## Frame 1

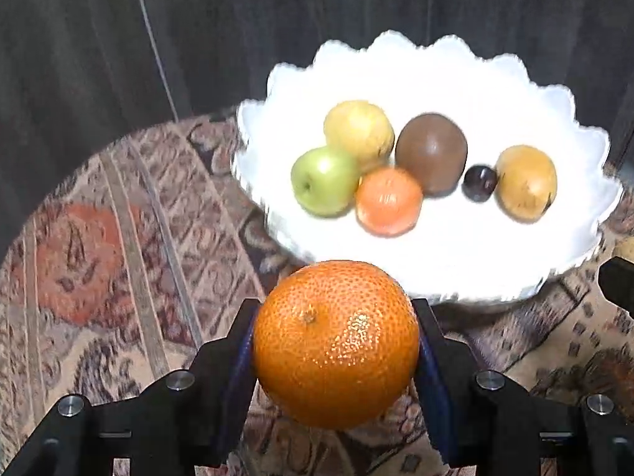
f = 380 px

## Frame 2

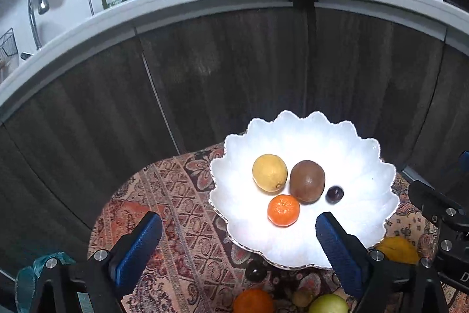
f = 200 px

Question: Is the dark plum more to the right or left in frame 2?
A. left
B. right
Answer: B.

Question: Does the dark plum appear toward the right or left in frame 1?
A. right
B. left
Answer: A.

